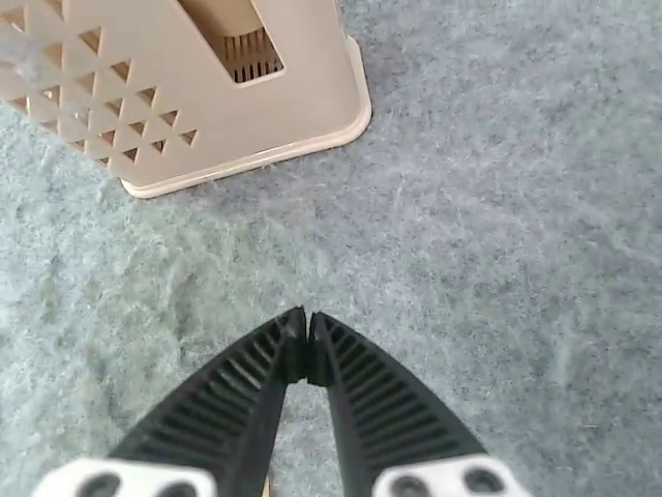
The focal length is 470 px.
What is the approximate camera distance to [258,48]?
0.187 m

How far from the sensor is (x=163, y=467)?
78 millimetres

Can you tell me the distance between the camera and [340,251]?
0.223m

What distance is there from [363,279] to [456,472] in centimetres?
14.2

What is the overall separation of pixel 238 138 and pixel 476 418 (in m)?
0.166

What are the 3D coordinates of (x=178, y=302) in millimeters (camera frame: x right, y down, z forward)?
(-81, 27, 234)

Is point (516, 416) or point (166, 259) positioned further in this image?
point (166, 259)

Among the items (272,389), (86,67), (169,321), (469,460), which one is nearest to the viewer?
(469,460)

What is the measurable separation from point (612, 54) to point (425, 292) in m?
0.146

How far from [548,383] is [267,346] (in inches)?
4.74

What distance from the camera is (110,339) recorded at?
237 mm

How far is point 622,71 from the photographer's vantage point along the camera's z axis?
0.717 ft

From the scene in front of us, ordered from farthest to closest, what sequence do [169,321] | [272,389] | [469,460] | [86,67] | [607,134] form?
[169,321]
[607,134]
[86,67]
[272,389]
[469,460]

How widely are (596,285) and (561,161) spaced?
59mm

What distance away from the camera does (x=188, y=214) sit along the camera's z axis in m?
0.253

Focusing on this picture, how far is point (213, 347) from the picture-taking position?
22.1 cm

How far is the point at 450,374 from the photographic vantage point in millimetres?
192

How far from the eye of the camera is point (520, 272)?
0.649 feet

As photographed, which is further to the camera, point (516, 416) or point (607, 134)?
point (607, 134)

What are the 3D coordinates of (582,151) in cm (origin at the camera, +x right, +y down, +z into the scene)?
(10.8, -4.4, 21.0)

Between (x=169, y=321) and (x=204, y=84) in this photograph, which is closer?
(x=204, y=84)

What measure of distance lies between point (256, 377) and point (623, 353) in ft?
0.478

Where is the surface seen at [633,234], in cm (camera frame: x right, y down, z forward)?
(12.0, -0.6, 19.2)
